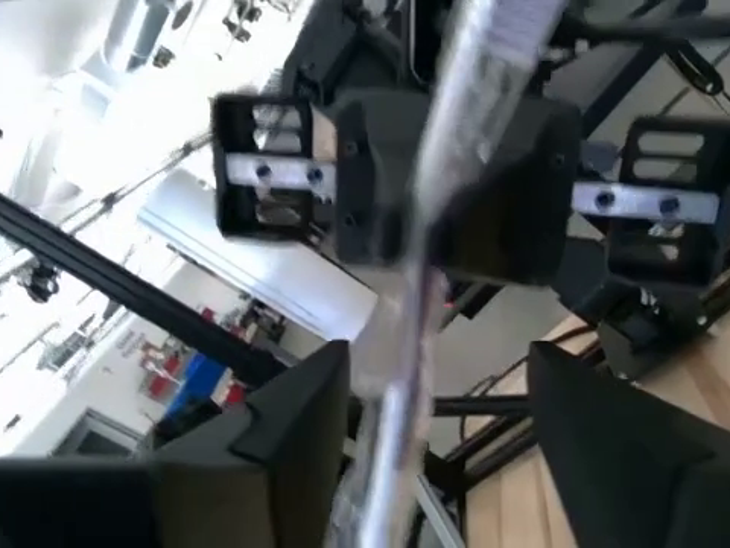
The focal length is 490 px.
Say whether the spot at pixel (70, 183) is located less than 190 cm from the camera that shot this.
nope
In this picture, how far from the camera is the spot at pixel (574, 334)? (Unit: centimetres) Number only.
70
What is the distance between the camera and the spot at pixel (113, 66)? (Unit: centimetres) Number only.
362
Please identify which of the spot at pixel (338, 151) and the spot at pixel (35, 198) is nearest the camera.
spot at pixel (338, 151)
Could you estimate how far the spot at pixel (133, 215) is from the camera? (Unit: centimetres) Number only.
428
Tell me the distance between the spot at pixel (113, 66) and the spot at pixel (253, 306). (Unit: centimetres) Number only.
221
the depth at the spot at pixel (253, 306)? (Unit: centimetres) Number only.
464
